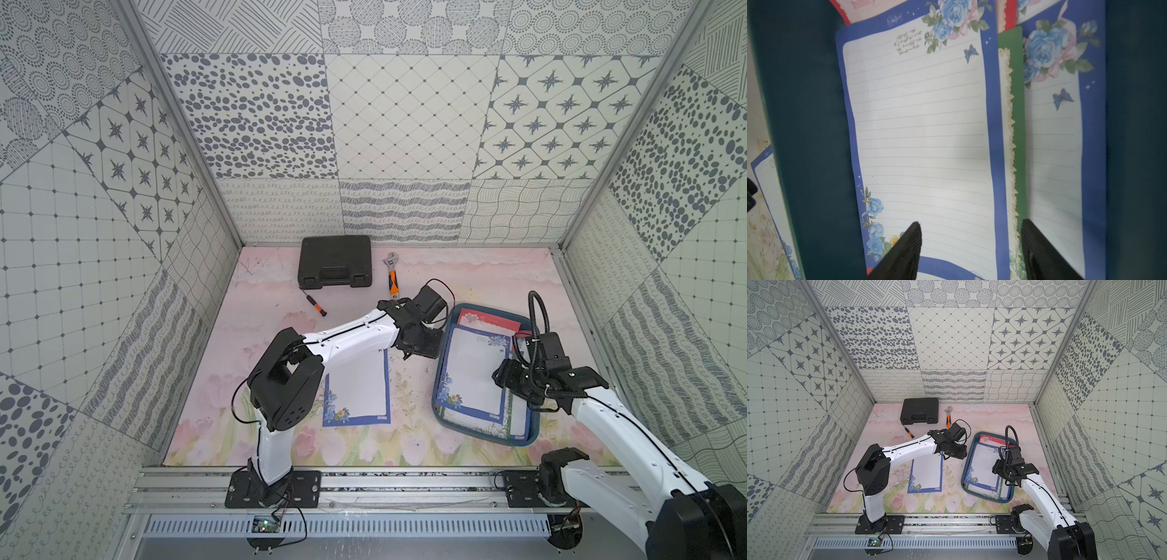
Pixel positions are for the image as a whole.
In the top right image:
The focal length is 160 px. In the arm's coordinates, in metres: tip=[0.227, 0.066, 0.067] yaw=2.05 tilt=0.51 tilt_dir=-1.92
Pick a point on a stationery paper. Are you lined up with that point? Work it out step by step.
Stationery paper: pixel (921, 137)
Where the gripper would land: (987, 200)
Error right in the image ≈ -0.064 m
Error up in the image ≈ 0.046 m
Image right, in the arm's axes = (cos(yaw), sin(yaw)) = (cos(2.05), sin(2.05)) = (-0.461, 0.887)
Image up, in the arm's axes = (-sin(yaw), cos(yaw)) = (-0.887, -0.461)
Move = error right × image right + error up × image up = -0.064 × (-0.461, 0.887) + 0.046 × (-0.887, -0.461) = (-0.011, -0.078) m
Target = tip + move = (0.227, 0.066) + (-0.011, -0.078) = (0.216, -0.012) m
Length of the move = √((-0.011)² + (-0.078)²) = 0.079 m
Lined up (within 0.02 m)? 0.079 ≥ 0.02, so no
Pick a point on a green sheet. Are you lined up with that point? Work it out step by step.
Green sheet: pixel (1017, 98)
Where the gripper would land: (987, 200)
Error right in the image ≈ 0.021 m
Error up in the image ≈ 0.076 m
Image right, in the arm's axes = (cos(yaw), sin(yaw)) = (cos(2.05), sin(2.05)) = (-0.461, 0.887)
Image up, in the arm's axes = (-sin(yaw), cos(yaw)) = (-0.887, -0.461)
Move = error right × image right + error up × image up = 0.021 × (-0.461, 0.887) + 0.076 × (-0.887, -0.461) = (-0.077, -0.016) m
Target = tip + move = (0.227, 0.066) + (-0.077, -0.016) = (0.150, 0.050) m
Length of the move = √((-0.077)² + (-0.016)²) = 0.079 m
Lined up (within 0.02 m)? 0.079 ≥ 0.02, so no
